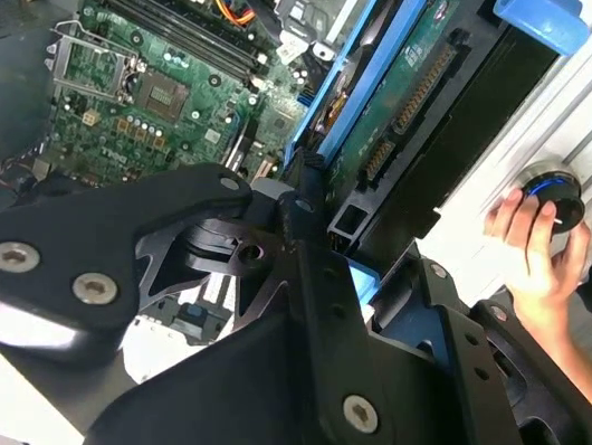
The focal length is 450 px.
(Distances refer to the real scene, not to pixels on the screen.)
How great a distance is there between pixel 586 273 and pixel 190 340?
0.72 m

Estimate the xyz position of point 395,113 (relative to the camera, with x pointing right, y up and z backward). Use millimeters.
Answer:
(25, 27, -110)

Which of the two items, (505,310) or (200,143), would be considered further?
(200,143)

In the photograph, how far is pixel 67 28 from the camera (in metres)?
0.39

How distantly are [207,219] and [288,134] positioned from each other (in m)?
0.34

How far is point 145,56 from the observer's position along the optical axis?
404 millimetres

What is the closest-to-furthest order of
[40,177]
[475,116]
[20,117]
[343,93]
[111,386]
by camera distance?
1. [111,386]
2. [475,116]
3. [343,93]
4. [20,117]
5. [40,177]

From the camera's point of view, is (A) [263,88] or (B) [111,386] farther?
(A) [263,88]

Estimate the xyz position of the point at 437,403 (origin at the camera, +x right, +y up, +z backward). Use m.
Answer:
(0.026, -0.033, -0.080)

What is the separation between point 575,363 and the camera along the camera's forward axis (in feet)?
1.90

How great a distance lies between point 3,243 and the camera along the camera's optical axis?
6.8 centimetres

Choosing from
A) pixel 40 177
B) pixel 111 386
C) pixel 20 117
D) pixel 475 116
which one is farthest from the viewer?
pixel 40 177

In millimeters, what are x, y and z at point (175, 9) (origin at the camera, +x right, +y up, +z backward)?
(-100, 178, -372)

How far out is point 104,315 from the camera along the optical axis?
0.07 m

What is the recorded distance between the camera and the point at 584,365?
589 mm

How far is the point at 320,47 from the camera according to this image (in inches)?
10.06

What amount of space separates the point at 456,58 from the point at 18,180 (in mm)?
416

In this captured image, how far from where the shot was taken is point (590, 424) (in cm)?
8.5

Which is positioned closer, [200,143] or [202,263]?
[202,263]

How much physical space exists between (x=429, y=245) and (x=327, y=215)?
423 mm

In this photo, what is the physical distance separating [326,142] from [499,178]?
379 mm

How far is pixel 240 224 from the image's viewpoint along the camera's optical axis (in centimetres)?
11.4

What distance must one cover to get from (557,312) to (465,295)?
0.11 meters
